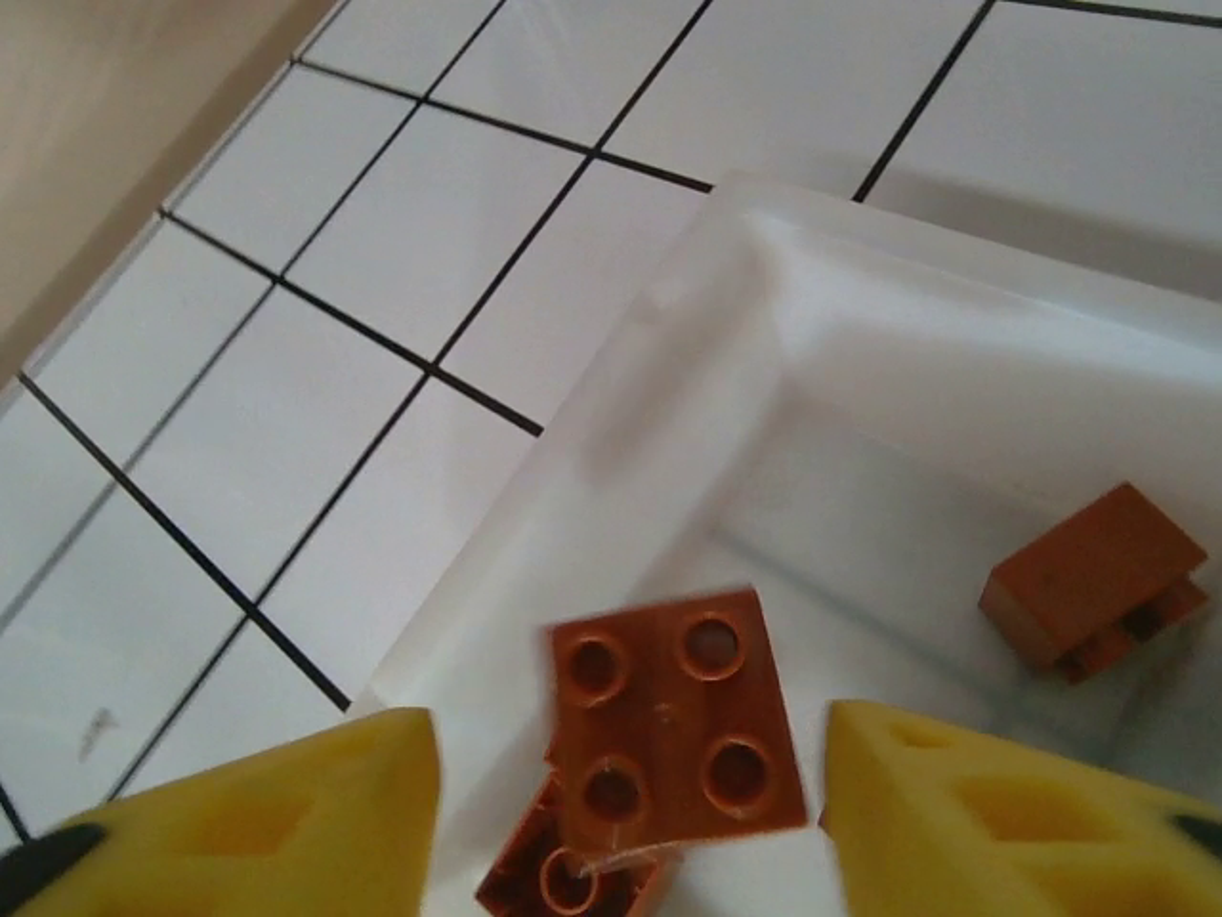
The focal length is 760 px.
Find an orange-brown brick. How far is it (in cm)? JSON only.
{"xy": [1096, 583], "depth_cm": 14.0}
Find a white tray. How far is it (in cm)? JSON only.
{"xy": [850, 400], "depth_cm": 18.4}
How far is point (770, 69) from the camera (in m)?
0.265
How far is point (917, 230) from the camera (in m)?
0.131
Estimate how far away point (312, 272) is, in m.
0.306
